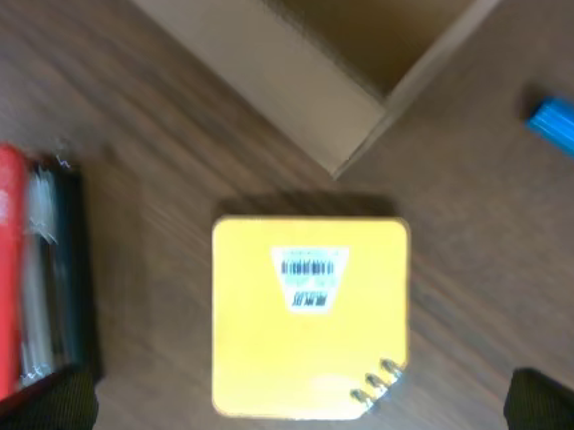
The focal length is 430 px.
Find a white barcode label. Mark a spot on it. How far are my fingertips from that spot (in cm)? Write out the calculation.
Where the fingertips would meet: at (301, 386), depth ≈ 9.5 cm
White barcode label: at (308, 266), depth ≈ 17.4 cm
Ahead = object depth - fingertip depth = 17.4 - 9.5 = 7.9 cm
Right of the fingertips ≈ 0.3 cm
Down from the fingertips ≈ -1.9 cm
Total distance = √(ahead² + right² + down²) = √(7.9² + 0.3² + (-1.9)²) = 8.1 cm
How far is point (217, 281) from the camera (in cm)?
17.5
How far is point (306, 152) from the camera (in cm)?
18.9
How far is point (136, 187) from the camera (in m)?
0.19
